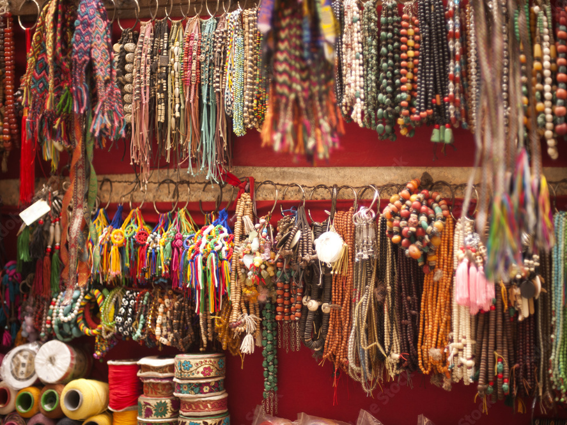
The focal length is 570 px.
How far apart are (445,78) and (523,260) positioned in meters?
0.92

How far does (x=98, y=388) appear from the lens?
10.5ft

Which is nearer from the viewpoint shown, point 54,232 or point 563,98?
point 563,98

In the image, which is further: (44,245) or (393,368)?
(44,245)

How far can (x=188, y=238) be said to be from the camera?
3.12 m

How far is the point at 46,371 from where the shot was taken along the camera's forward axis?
324 cm

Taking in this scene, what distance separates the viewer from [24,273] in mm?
3475

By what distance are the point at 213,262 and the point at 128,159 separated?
3.18 feet

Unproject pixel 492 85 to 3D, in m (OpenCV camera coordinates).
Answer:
(0.54, -0.33, 1.46)

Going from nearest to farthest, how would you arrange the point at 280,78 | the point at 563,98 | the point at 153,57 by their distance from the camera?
the point at 280,78 → the point at 563,98 → the point at 153,57

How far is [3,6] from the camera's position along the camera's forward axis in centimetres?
347

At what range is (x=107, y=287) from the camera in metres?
3.38

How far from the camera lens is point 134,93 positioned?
313 centimetres

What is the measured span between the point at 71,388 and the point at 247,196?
1445mm

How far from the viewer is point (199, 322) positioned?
3.15 meters

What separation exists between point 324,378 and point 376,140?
4.41 feet

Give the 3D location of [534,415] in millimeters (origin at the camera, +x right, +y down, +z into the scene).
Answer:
(1264, 1019, 2820)

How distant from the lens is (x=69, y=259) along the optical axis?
3261 mm

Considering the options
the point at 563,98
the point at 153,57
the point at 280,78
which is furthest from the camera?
the point at 153,57

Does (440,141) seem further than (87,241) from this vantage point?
No

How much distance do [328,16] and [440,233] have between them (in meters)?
1.34

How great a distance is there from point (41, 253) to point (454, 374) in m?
2.36

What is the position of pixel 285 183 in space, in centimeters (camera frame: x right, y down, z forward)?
(1, -17, 321)
